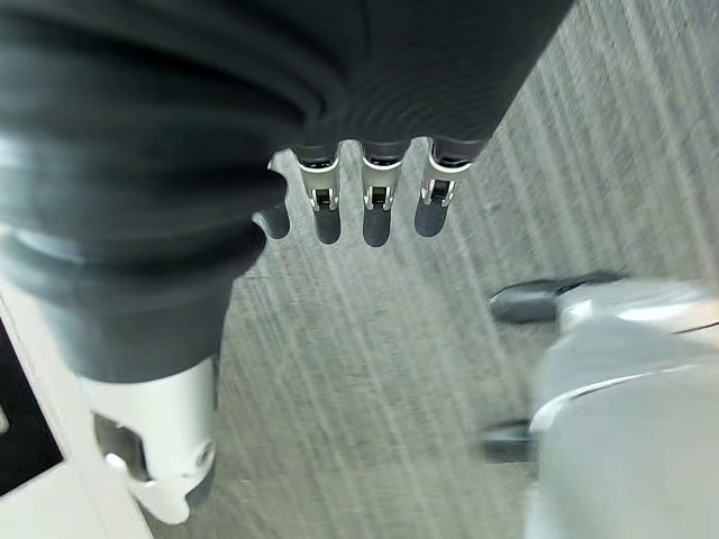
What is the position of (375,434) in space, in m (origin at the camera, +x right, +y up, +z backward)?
(0.069, -0.304, -0.744)

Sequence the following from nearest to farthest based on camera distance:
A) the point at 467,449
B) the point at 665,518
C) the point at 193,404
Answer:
the point at 193,404 < the point at 665,518 < the point at 467,449

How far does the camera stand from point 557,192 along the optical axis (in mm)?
556

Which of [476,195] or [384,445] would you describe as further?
[384,445]

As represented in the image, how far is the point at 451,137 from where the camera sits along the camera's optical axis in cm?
9.1

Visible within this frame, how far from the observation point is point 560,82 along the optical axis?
531 mm

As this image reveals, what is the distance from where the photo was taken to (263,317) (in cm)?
79.7

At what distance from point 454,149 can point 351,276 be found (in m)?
0.592

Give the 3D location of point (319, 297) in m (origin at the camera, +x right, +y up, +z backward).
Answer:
(-0.049, -0.016, -0.737)

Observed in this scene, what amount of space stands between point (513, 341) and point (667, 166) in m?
0.338

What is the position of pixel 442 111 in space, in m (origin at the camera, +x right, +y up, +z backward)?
(0.022, 0.039, -0.078)

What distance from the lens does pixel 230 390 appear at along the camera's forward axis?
0.865 meters

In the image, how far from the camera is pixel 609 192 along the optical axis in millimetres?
533

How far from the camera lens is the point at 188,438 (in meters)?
0.073

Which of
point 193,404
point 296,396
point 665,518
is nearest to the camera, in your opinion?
point 193,404

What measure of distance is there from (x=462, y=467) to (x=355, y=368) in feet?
0.911

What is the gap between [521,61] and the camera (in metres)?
0.067

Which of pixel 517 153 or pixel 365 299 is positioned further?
pixel 365 299

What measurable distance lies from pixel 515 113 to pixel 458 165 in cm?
53.7

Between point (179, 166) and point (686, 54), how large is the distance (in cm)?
72.6

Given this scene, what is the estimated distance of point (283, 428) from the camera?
0.826 meters

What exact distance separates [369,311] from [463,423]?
0.911ft
